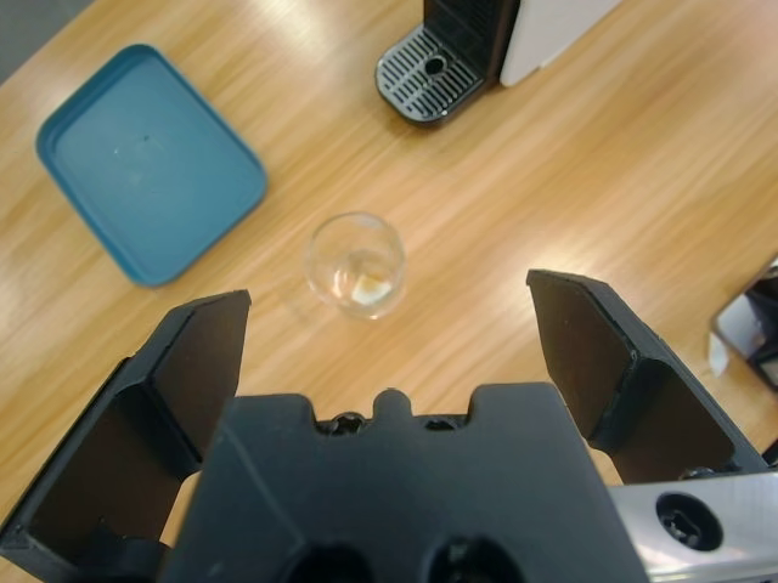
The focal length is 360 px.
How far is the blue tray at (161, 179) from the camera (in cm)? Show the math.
Physical span ≈ 17.0 cm
Edge pixels: (85, 220), (211, 107)
Span in the image = √((211 - 85)² + (220 - 107)²) = 169 px
Distance = focal length · physical span / span in the image = 360 · 17.0 / 169 = 36.2 cm
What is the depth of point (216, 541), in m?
0.041
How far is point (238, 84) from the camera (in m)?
0.364
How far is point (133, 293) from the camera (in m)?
0.349
